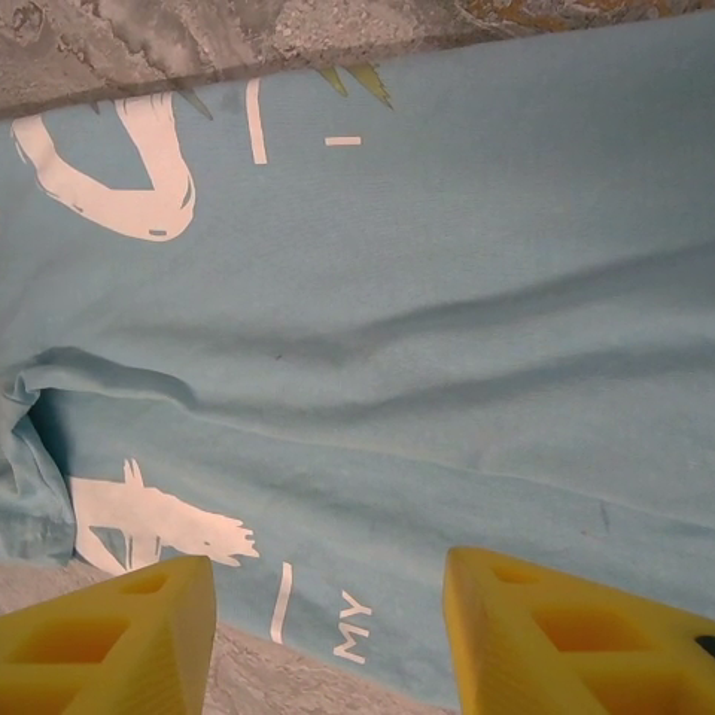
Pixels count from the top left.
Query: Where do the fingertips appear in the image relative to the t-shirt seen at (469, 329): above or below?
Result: below
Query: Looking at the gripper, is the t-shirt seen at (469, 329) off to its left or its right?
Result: right
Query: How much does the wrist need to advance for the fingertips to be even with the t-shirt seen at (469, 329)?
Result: about 93 millimeters
